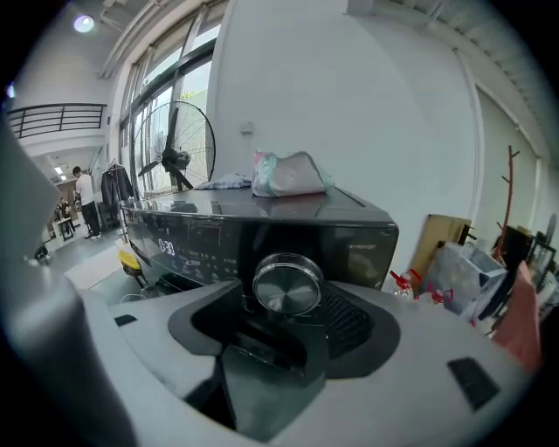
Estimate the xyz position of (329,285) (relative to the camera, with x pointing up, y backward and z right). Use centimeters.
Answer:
(-4.4, -8.1, 3.3)

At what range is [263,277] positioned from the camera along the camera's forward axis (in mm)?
88

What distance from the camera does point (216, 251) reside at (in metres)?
0.107

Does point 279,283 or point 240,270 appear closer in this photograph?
point 279,283

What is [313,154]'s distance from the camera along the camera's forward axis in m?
0.781

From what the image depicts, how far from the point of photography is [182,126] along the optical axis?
2.246ft

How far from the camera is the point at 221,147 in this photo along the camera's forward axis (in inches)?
35.73

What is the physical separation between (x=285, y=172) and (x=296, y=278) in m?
0.153

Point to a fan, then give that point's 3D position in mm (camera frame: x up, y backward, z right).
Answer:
(179, 157), at (439, -740, -711)

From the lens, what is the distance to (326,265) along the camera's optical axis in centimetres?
11.1

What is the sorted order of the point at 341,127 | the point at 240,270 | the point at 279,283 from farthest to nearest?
1. the point at 341,127
2. the point at 240,270
3. the point at 279,283

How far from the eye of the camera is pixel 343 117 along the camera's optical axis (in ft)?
2.123

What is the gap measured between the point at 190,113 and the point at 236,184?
843 millimetres

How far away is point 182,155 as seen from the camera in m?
0.777

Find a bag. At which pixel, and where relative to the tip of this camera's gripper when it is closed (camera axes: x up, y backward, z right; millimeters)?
(287, 174), offset (123, -87, 18)

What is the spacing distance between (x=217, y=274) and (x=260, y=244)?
0.050m

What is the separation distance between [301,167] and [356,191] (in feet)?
2.497

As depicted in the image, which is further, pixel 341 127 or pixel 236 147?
pixel 236 147

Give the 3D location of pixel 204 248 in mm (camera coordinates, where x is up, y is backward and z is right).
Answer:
(-25, -105, -67)
